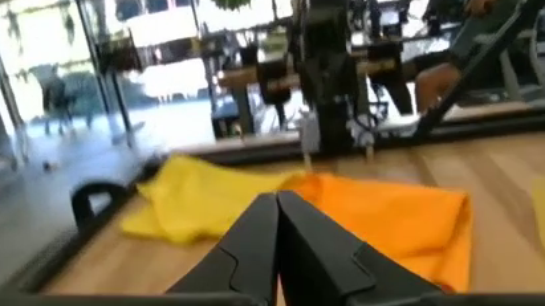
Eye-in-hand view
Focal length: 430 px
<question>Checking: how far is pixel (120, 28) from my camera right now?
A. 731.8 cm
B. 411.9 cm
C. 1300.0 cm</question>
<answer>B</answer>
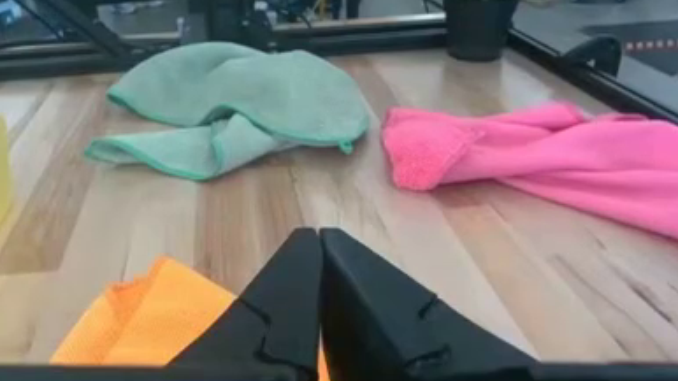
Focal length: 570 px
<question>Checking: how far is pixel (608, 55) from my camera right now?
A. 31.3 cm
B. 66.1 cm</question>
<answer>B</answer>
